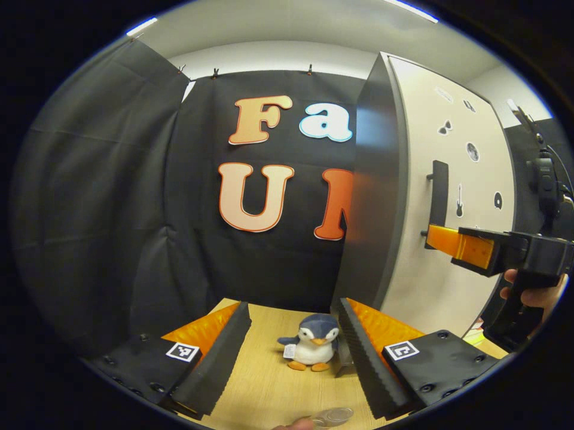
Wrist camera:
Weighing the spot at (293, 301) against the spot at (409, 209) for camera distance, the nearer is the spot at (409, 209).
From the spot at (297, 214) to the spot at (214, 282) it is 0.562 metres.
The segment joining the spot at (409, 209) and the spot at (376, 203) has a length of 0.105 metres.
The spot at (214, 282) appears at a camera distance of 0.845 metres.
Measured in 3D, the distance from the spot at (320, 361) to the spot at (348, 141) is 0.909 metres.
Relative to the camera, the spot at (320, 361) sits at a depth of 0.363 metres.
